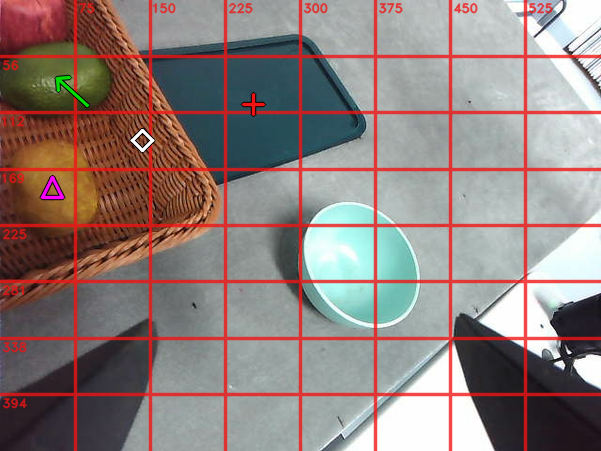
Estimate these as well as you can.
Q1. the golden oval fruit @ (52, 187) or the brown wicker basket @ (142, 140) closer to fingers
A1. The golden oval fruit.

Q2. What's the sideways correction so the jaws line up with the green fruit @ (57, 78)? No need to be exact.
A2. 8 in left.

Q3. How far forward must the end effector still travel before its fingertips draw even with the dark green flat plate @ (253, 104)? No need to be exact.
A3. 15 in.

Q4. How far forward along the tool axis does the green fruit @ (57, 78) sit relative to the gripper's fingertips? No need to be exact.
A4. 10 in.

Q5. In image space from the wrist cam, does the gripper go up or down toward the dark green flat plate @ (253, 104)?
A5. Up.

